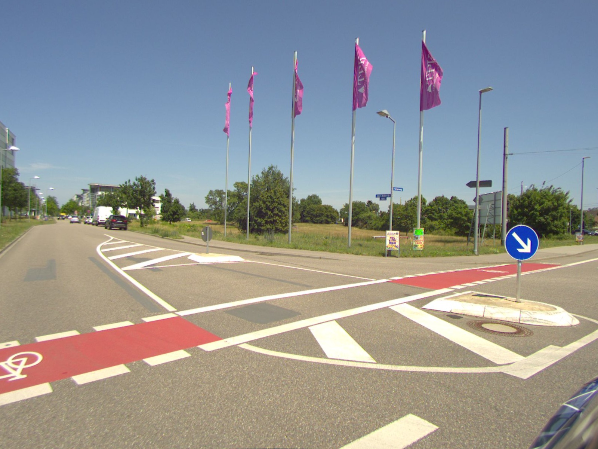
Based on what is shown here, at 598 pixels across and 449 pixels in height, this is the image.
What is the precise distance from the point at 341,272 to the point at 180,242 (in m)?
15.1

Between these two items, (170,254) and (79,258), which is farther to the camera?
(170,254)

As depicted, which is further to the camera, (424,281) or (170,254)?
(170,254)

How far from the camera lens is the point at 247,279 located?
30.4 feet

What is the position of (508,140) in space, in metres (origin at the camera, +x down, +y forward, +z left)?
(-6.32, 30.15, -16.43)

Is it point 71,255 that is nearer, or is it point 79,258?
point 79,258

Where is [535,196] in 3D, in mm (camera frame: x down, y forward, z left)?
(-5337, 76295, -46469)

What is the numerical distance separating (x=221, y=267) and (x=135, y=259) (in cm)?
394

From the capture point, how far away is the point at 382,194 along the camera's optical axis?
19.0m

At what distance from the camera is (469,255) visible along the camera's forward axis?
19.3 meters

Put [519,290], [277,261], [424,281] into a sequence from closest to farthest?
[519,290], [424,281], [277,261]

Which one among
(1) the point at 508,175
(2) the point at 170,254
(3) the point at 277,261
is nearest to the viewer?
(3) the point at 277,261

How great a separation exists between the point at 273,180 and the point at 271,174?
1.15m

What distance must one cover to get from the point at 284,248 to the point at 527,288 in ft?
39.8

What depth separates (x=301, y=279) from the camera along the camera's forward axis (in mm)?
9536

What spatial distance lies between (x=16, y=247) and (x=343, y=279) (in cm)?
1581

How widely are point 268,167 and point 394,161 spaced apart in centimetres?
5130

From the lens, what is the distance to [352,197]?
2208 cm

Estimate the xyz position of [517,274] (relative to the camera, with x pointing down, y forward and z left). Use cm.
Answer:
(151, 1217, -688)

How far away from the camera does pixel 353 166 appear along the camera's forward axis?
22.1 meters

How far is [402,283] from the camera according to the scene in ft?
31.3

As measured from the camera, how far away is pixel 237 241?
2305 centimetres

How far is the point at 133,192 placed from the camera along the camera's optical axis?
40206 millimetres
